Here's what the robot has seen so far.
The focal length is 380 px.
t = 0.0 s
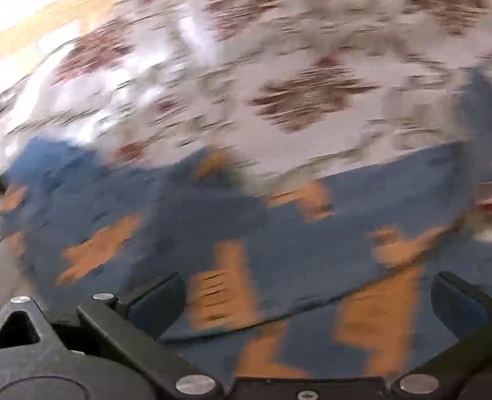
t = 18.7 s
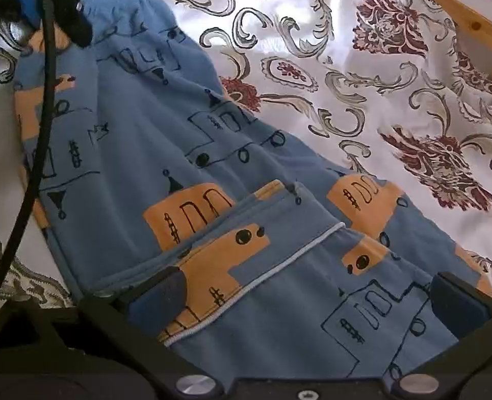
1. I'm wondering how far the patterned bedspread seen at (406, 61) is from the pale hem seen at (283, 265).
43.8 cm
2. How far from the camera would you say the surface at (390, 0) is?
54.6 cm
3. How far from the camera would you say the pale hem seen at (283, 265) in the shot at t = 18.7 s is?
17.4 cm
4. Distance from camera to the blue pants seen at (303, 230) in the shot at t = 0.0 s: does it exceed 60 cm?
no
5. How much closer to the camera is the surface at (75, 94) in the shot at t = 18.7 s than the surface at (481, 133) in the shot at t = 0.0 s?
8.4 cm
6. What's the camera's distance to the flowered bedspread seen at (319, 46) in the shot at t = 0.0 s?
52.9 cm
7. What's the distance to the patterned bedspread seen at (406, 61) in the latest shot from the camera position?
48.4 cm
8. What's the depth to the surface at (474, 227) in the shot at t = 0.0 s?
23.5 cm
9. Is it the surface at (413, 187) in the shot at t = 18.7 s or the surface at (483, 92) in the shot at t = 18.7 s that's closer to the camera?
the surface at (413, 187) in the shot at t = 18.7 s
